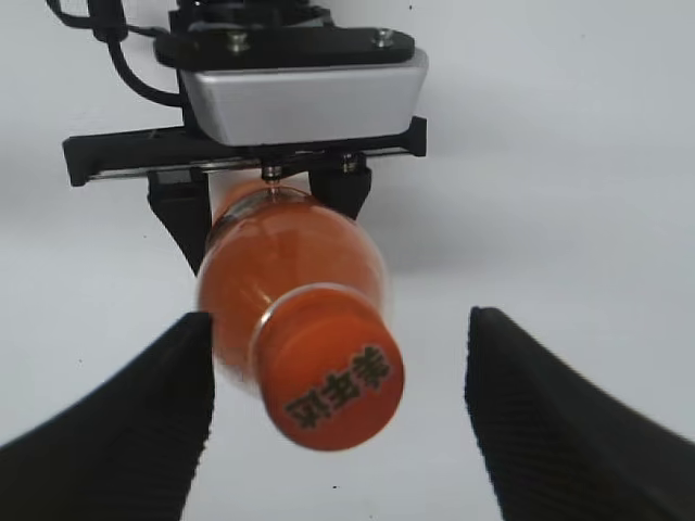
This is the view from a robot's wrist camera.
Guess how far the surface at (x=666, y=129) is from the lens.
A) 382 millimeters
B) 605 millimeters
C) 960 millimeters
A
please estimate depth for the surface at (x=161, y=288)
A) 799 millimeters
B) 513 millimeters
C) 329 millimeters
C
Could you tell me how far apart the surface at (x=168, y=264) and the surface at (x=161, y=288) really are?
16 millimeters
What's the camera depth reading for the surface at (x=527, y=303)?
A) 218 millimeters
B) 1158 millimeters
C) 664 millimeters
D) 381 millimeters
D
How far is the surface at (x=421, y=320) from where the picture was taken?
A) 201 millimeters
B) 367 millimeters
B
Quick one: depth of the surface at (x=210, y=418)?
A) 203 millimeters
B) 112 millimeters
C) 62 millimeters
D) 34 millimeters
B
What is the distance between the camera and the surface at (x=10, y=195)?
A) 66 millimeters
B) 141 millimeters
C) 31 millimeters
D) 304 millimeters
D
